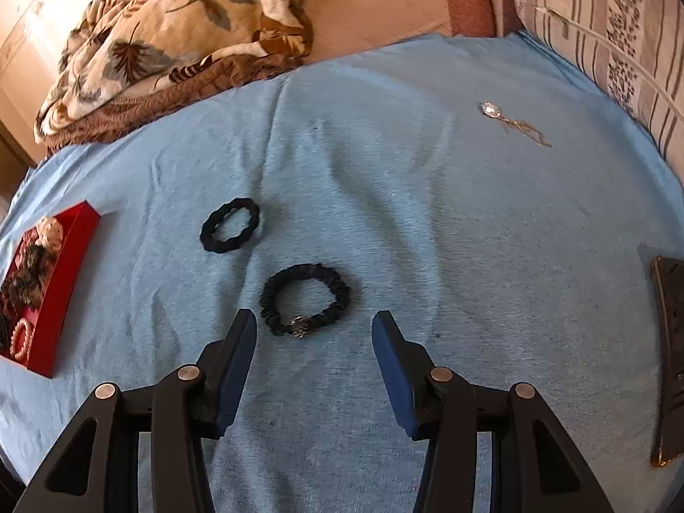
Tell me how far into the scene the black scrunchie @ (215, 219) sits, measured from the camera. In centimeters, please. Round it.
25
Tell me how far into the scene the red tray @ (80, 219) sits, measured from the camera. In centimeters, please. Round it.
29
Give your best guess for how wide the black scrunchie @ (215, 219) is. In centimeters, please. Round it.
6
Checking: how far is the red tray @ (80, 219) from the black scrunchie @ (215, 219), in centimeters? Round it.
22
